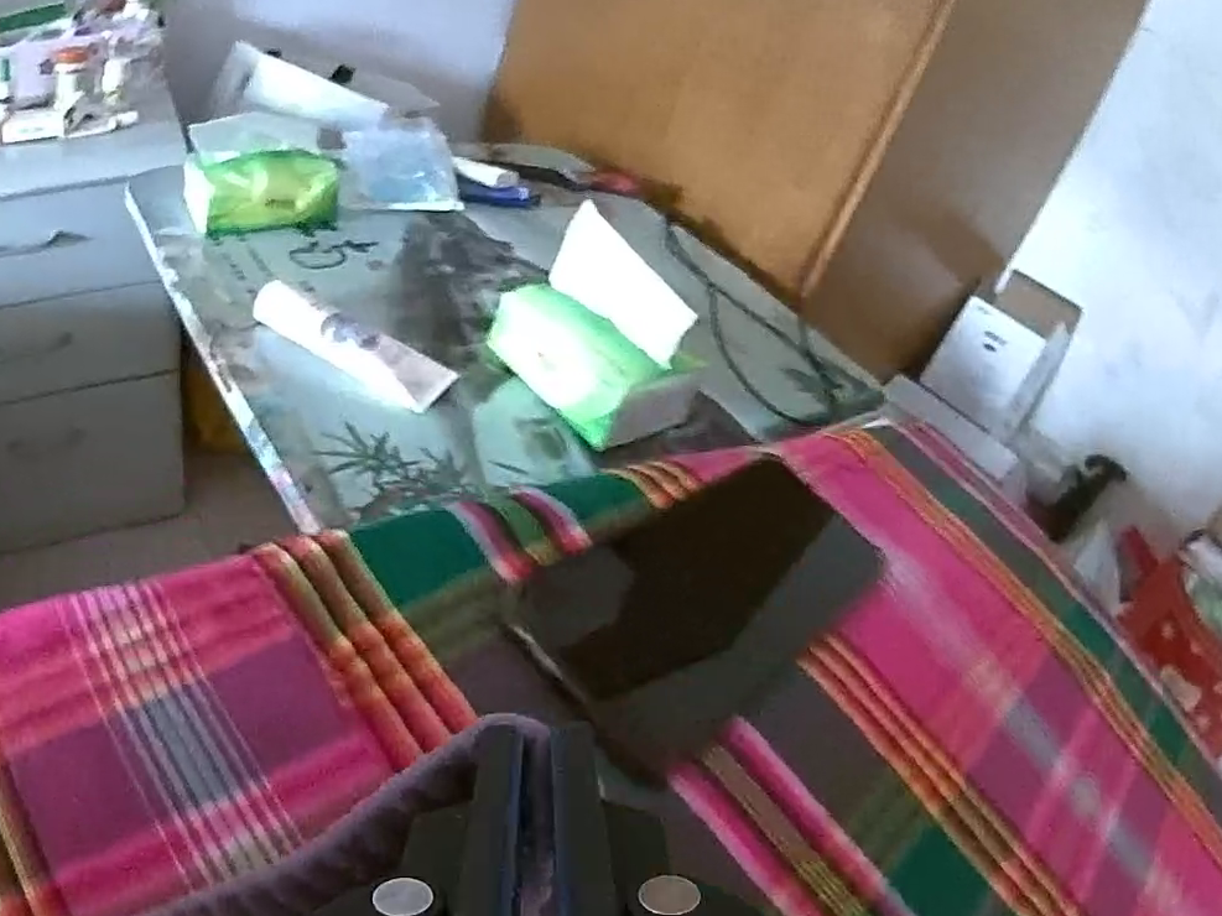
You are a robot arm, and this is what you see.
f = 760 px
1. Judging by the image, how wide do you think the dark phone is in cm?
8.0 cm.
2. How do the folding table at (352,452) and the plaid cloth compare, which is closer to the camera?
The plaid cloth.
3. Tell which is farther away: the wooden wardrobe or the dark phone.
The wooden wardrobe.
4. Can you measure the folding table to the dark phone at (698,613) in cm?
28.5 cm.
